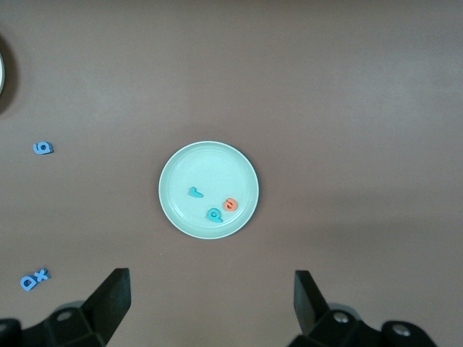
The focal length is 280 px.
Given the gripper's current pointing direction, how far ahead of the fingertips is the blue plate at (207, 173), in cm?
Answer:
About 41.3 cm
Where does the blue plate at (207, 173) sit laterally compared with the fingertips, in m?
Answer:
Left: 0.037 m
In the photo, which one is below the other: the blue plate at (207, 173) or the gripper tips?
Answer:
The gripper tips
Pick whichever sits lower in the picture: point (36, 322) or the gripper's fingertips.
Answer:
Point (36, 322)
